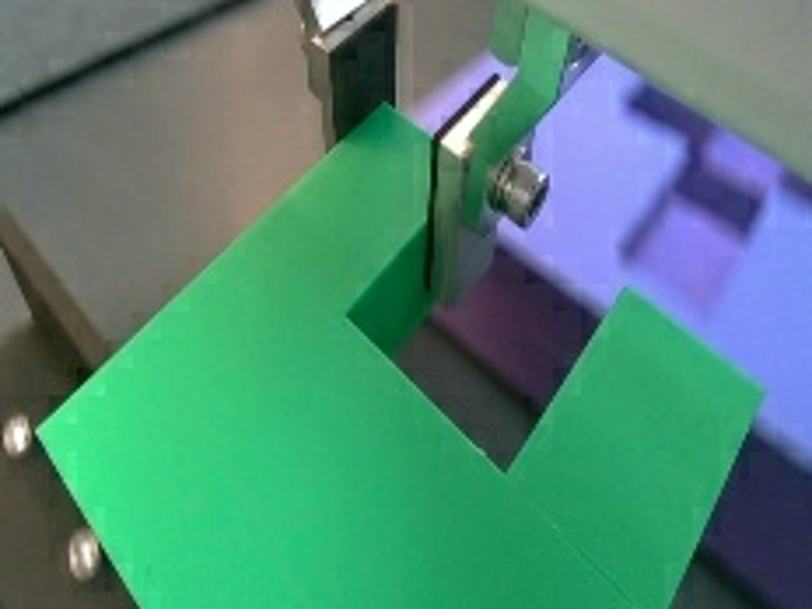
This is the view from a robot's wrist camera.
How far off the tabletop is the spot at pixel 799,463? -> Approximately 52 millimetres
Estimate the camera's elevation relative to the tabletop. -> Approximately 181 millimetres
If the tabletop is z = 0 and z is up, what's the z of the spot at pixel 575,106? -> Approximately 53 millimetres
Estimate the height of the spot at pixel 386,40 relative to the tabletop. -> Approximately 119 millimetres
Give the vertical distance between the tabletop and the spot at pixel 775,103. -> Approximately 154 millimetres
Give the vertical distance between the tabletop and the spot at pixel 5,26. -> Approximately 29 millimetres
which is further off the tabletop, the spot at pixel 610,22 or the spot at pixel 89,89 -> The spot at pixel 610,22
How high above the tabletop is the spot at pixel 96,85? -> Approximately 0 millimetres
